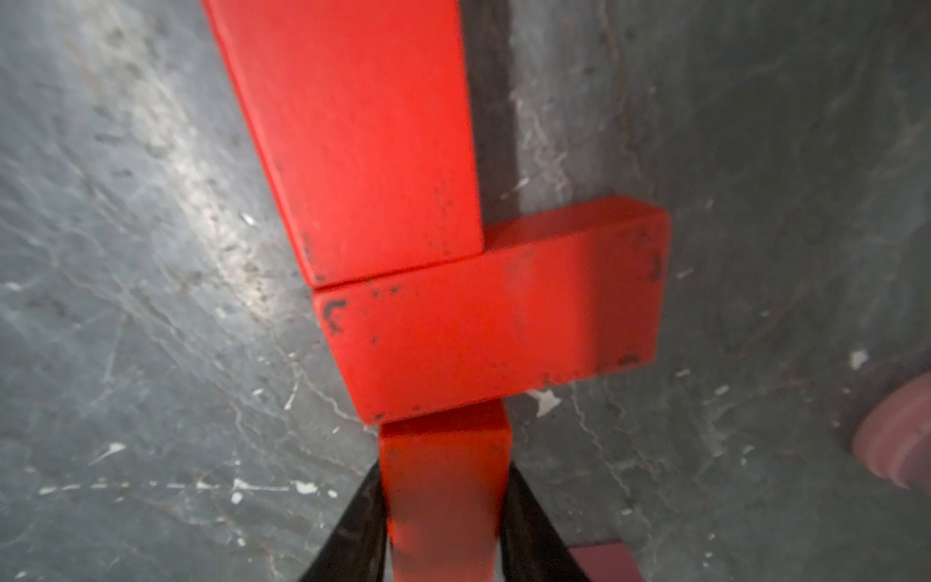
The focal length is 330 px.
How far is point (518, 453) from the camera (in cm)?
10.0
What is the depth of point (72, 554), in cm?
10.3
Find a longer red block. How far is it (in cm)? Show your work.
Location: (444, 453)
Edges: (387, 503), (504, 489)
Apparent size = sqrt((504 - 387)^2 + (503 - 489)^2) = 118 px
True size: about 2.8 cm
Depth = focal length * true size / apparent size = 330 * 2.8 / 118 = 7.8 cm
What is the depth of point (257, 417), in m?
0.085
